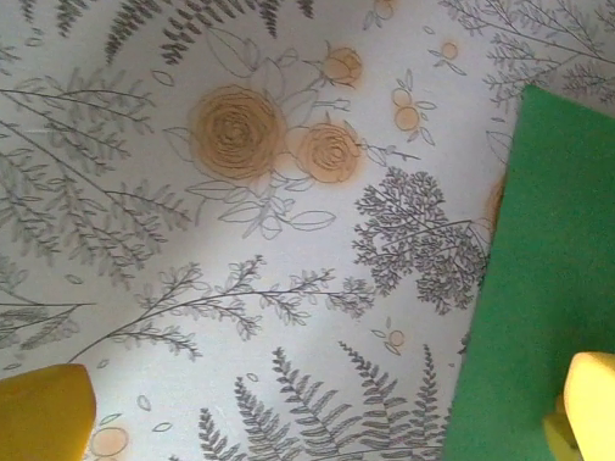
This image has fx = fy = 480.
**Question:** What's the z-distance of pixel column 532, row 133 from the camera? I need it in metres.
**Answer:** 0.243m, roughly.

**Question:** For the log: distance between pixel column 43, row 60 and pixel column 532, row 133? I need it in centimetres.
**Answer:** Around 22.7cm.

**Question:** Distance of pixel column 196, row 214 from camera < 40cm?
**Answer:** yes

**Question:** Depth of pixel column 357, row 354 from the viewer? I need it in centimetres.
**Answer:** I'd say 21.5cm.

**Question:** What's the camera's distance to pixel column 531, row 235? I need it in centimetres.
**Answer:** That's 24.4cm.

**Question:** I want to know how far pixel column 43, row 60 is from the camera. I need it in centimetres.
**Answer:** Looks like 17.4cm.

